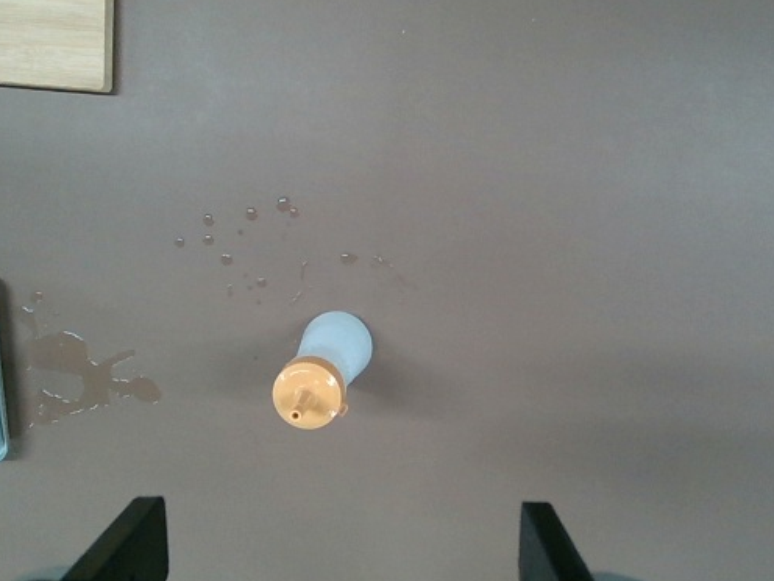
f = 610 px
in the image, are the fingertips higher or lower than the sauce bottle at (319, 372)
lower

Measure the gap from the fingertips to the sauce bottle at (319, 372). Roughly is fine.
11 inches

